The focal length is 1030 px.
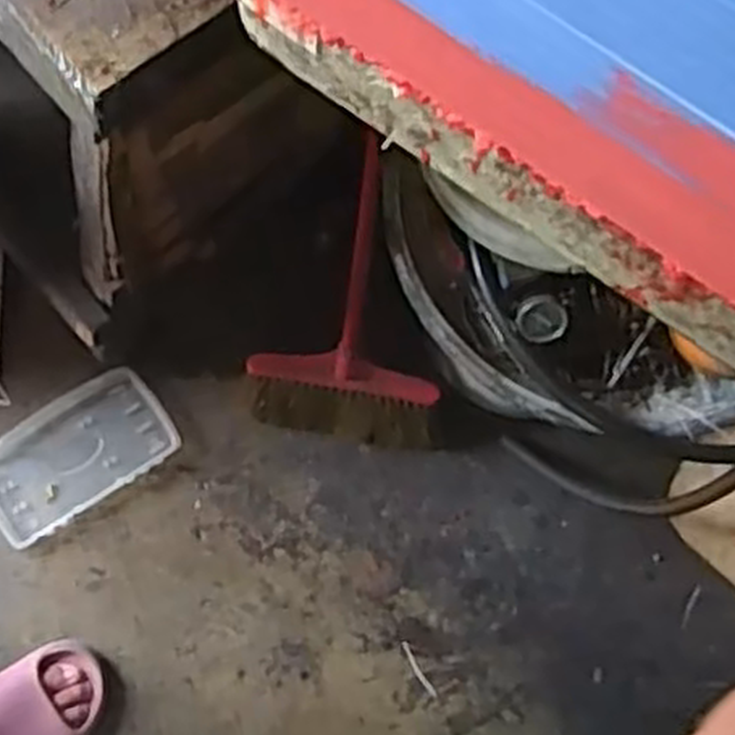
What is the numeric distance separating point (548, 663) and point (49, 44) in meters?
0.961

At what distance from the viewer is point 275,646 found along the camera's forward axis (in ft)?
4.172

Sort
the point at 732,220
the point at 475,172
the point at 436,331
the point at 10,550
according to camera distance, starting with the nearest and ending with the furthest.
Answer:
the point at 732,220 < the point at 475,172 < the point at 436,331 < the point at 10,550

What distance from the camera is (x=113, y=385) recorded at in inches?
52.20

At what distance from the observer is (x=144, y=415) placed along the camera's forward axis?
52.32 inches

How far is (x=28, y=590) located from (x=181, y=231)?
0.523m

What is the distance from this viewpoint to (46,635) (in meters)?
1.257

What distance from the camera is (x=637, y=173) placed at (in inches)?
16.84

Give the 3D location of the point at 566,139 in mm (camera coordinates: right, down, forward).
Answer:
(82, -95, 440)

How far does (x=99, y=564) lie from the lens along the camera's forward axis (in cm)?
128.4

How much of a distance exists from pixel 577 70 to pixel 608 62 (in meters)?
0.015

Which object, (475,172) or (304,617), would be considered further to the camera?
(304,617)

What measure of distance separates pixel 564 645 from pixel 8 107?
1071 mm

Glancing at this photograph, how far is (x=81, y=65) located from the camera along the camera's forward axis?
679mm

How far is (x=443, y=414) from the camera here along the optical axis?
1.335 metres

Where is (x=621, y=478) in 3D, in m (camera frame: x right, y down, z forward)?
(0.311, 0.138, 1.312)

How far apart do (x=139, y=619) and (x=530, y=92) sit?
1013 millimetres

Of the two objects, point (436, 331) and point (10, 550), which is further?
point (10, 550)

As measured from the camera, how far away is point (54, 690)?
1200mm

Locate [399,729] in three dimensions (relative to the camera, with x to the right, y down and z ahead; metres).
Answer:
(0.037, 0.439, 1.256)

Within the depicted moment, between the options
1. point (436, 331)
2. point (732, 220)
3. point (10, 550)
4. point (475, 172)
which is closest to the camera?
point (732, 220)

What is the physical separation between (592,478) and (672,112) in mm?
988
